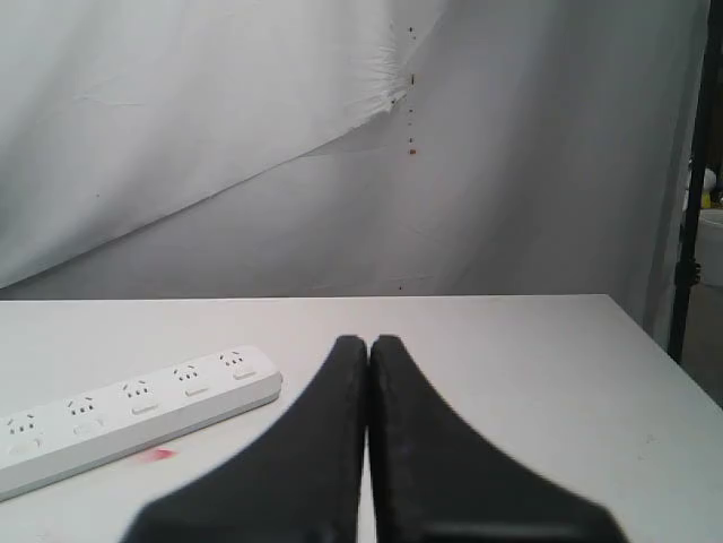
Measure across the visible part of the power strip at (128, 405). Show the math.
Actual span ~ 6.0 cm
Opposite edges: (120, 381), (144, 448)
Span in pixels = sqrt((144 - 120)**2 + (448 - 381)**2) = 71 px
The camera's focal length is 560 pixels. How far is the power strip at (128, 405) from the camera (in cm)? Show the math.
Distance from the camera = focal length * actual span / span in pixels = 560 * 6.0 / 71 = 47.3 cm
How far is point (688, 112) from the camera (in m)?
0.900
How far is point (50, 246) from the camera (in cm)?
95.8
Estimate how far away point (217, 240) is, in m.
0.969
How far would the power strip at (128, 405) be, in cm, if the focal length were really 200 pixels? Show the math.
Distance from the camera = focal length * actual span / span in pixels = 200 * 6.0 / 71 = 16.9 cm
